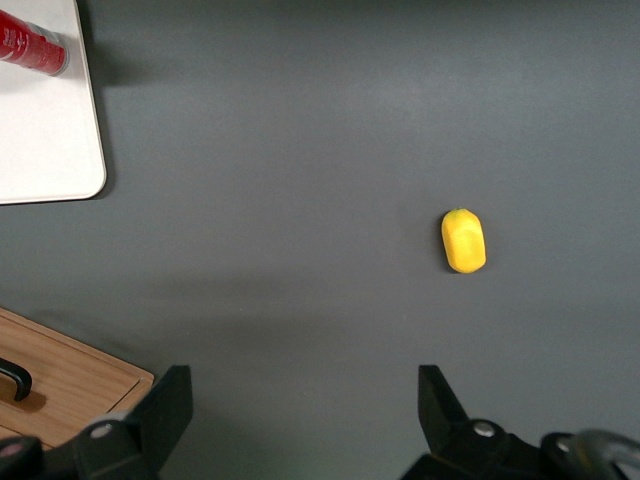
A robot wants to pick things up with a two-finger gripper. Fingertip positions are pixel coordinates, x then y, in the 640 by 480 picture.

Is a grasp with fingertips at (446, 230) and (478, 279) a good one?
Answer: No

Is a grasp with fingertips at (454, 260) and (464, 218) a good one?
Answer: No

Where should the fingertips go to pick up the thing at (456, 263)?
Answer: [[434, 245], [484, 234]]

